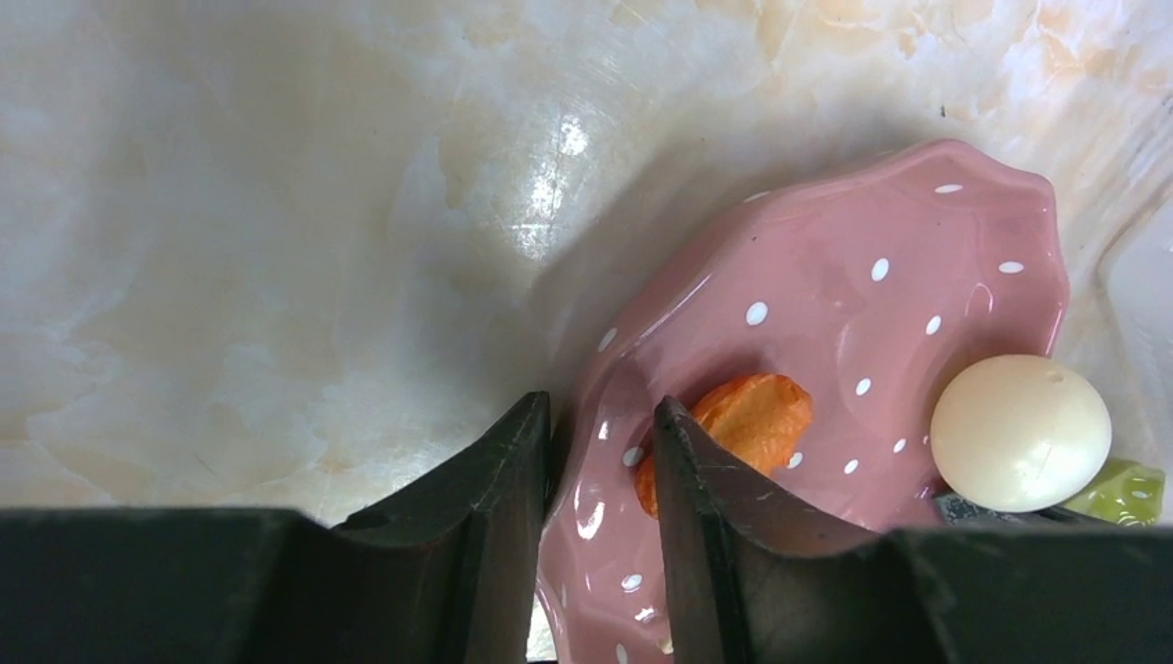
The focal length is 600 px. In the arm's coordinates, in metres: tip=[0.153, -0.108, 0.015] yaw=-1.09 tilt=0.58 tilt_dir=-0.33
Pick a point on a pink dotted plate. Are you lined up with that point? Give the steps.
Pink dotted plate: pixel (877, 275)
Going straight down, the gripper lands at: (595, 408)
Error right in the image ≈ 0.092 m
Error up in the image ≈ 0.020 m
Image right, in the arm's axes = (cos(yaw), sin(yaw)) = (cos(-1.09), sin(-1.09)) = (0.462, -0.887)
Image up, in the arm's axes = (-sin(yaw), cos(yaw)) = (0.887, 0.462)
Move = error right * image right + error up * image up = 0.092 * (0.462, -0.887) + 0.020 * (0.887, 0.462) = (0.060, -0.072) m
Target = tip + move = (0.153, -0.108) + (0.060, -0.072) = (0.213, -0.180) m
Distance to move = sqrt(0.060^2 + (-0.072)^2) = 0.094 m
Lined up (within 0.02 m)? 0.094 >= 0.02, so no
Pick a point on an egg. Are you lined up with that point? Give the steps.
Egg: pixel (1020, 429)
Going straight down, the gripper lands at: (595, 408)
Error right in the image ≈ 0.132 m
Error up in the image ≈ -0.026 m
Image right, in the arm's axes = (cos(yaw), sin(yaw)) = (cos(-1.09), sin(-1.09)) = (0.462, -0.887)
Image up, in the arm's axes = (-sin(yaw), cos(yaw)) = (0.887, 0.462)
Move = error right * image right + error up * image up = 0.132 * (0.462, -0.887) + (-0.026) * (0.887, 0.462) = (0.038, -0.129) m
Target = tip + move = (0.153, -0.108) + (0.038, -0.129) = (0.191, -0.237) m
Distance to move = sqrt(0.038^2 + (-0.129)^2) = 0.134 m
Lined up (within 0.02 m)? 0.134 >= 0.02, so no
